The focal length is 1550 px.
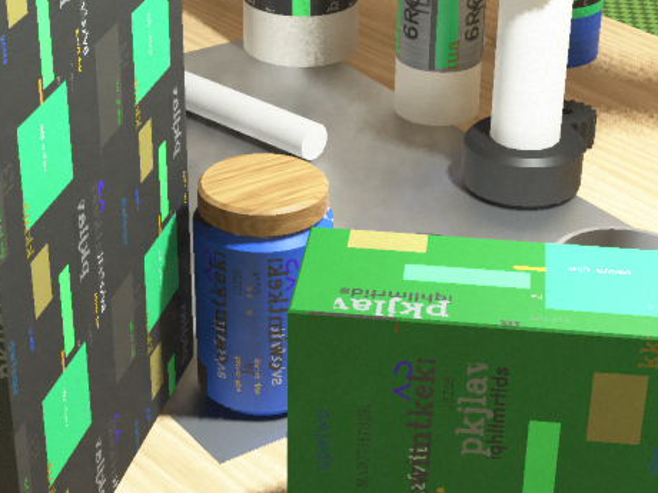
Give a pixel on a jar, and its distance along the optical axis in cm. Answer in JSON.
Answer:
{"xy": [251, 273], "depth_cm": 72.3}

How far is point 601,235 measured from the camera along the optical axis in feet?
2.479

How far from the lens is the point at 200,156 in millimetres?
1022

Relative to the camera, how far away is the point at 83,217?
0.630 meters

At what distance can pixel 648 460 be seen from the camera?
484 mm

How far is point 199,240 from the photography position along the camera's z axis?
28.90 inches

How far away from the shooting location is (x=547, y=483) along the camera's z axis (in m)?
0.493

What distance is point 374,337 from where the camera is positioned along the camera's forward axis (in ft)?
1.555

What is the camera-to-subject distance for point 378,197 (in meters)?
0.974
